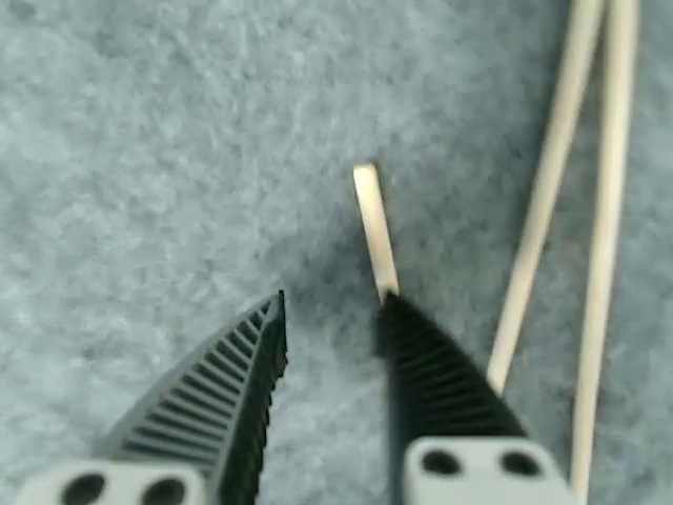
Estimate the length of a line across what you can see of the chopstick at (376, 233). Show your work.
Real size ≈ 3.5 cm
Opposite edges: (363, 165), (388, 293)
Size in the image = √((388 - 363)² + (293 - 165)²) = 130 px
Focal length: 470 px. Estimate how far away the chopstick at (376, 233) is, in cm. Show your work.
Distance = focal length × real size / size in the image = 470 × 3.5 / 130 = 12.7 cm
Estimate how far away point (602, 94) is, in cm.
12.2
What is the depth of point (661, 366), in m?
0.15
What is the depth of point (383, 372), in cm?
14.4
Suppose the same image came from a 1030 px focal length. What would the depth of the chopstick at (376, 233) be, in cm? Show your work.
Distance = focal length × real size / size in the image = 1030 × 3.5 / 130 = 27.7 cm
